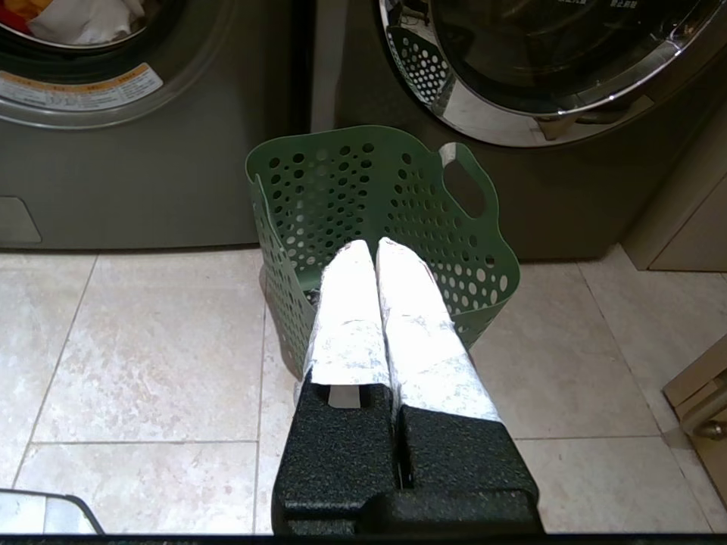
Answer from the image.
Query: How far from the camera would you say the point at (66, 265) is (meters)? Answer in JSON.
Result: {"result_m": 0.905}
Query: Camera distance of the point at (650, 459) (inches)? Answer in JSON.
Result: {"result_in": 32.3}
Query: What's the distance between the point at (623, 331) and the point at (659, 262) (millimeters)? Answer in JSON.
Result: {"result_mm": 199}
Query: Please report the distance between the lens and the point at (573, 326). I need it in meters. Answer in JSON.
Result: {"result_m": 0.974}
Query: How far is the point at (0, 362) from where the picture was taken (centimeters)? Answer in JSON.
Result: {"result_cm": 76.0}
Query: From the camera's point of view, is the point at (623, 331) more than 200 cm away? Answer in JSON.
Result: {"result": false}
